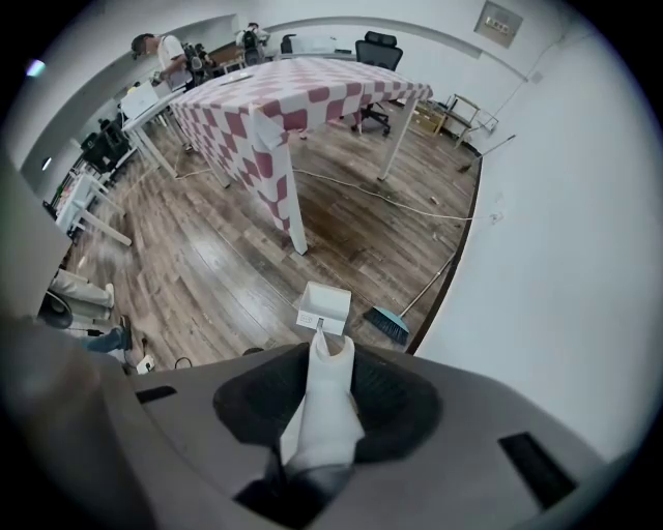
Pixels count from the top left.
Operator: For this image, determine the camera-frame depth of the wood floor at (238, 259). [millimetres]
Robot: 872mm, roughly.
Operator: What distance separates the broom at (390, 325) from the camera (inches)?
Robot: 30.6in or so.
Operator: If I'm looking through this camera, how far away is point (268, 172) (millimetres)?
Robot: I'd say 305mm.
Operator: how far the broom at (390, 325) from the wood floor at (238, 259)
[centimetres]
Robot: Around 95.4cm.
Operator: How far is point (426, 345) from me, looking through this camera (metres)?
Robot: That's 0.655m.
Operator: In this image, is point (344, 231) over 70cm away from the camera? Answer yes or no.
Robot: Yes.
